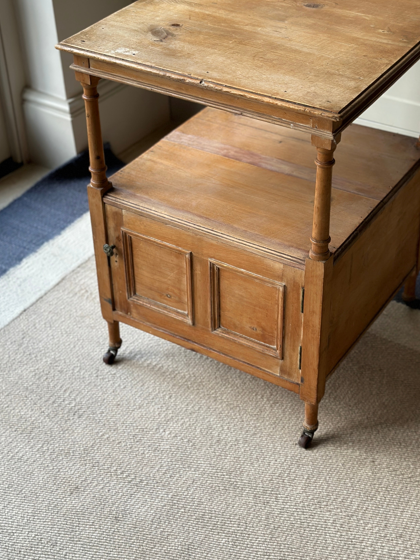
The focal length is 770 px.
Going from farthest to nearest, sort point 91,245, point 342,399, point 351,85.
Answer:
point 91,245 > point 342,399 > point 351,85

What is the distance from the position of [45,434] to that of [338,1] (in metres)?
1.17

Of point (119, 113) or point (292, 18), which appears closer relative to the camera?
point (292, 18)

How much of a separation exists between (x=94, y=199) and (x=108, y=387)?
501mm

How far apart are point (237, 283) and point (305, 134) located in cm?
45

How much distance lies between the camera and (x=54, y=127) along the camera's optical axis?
8.67ft

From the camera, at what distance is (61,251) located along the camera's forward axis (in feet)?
7.72

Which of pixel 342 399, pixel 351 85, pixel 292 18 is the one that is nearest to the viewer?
pixel 351 85

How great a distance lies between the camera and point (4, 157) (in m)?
2.72

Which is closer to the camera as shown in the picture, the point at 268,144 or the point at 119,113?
the point at 268,144

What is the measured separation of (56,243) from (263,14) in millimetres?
1078

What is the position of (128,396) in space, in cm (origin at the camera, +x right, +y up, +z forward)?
(-20, -28, 190)

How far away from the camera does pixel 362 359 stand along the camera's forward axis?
1969mm

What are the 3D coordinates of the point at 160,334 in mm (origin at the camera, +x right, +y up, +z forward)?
(-116, -129, 1837)

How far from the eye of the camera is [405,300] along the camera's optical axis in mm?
2123

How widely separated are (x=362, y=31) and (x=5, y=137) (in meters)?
1.55

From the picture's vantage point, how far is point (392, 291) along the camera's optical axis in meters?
1.92

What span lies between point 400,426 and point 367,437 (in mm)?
86

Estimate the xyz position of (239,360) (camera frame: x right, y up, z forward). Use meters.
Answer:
(0.07, -0.18, 1.74)

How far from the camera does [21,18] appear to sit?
8.14 feet

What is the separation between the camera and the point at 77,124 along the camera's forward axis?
2.61 metres

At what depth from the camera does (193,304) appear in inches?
67.7

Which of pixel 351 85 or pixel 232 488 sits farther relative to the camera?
pixel 232 488
